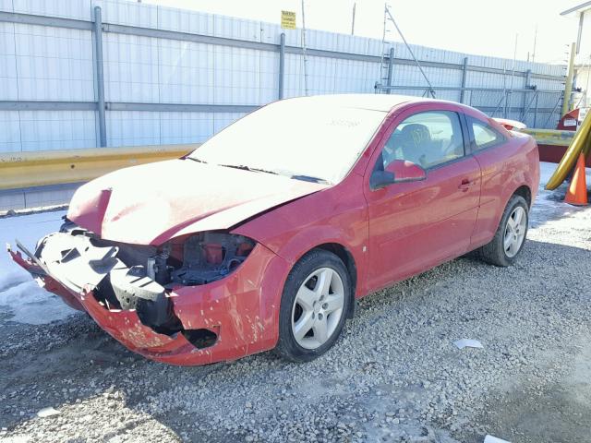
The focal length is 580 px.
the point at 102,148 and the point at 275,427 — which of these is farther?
the point at 102,148

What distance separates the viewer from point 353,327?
14.1 ft

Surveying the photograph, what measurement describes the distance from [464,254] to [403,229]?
178cm

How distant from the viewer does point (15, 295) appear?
4691 mm

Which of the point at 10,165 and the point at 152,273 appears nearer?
the point at 152,273

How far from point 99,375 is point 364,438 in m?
1.66

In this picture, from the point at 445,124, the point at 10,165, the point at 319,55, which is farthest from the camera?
the point at 319,55

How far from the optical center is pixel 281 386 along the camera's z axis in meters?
3.47

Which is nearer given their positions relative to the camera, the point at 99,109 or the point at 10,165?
the point at 10,165

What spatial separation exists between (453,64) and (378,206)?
13271 millimetres

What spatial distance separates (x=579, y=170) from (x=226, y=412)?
27.2 feet

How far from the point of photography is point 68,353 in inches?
150

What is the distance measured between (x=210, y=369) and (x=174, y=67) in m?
7.10

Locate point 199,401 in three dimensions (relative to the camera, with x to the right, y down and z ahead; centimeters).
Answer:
(-54, 102, 330)

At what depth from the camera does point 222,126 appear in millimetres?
10547

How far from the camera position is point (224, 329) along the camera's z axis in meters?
3.21

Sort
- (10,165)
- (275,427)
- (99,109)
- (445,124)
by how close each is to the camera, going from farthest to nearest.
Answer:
(99,109) > (10,165) > (445,124) > (275,427)

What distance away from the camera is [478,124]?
5.36 meters

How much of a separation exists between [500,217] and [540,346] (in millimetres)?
1743

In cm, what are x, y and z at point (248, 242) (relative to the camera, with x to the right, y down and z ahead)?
(-27, 12, 333)

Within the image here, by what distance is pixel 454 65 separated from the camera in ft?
52.7

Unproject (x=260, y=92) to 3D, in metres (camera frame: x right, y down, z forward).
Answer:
(-0.66, -2.47, 11.16)

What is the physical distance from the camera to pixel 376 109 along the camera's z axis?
448cm
